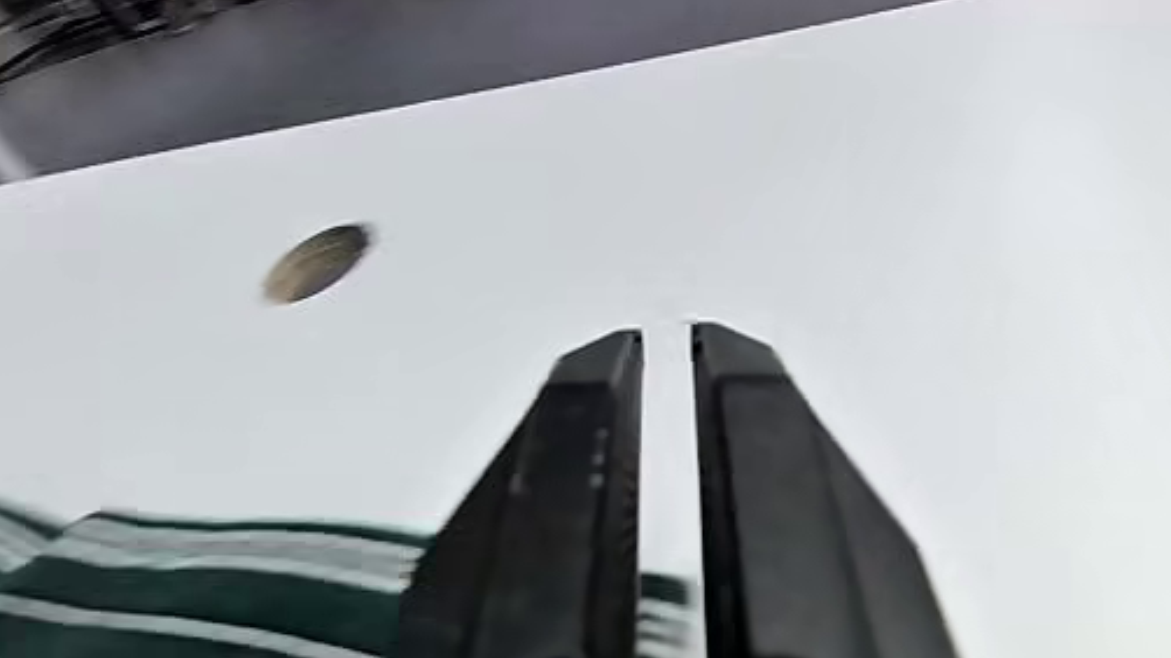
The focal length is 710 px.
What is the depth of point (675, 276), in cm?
25.2
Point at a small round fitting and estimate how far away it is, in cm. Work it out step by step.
Pixel: (320, 260)
Endpoints: (263, 291), (371, 237)
Apparent span = √((371 - 263)² + (291 - 237)²) = 121 px
True span ≈ 5.3 cm
Depth = focal length · true span / apparent span = 710 · 5.3 / 121 = 31.1 cm
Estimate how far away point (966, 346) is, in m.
0.198
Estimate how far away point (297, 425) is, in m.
0.248
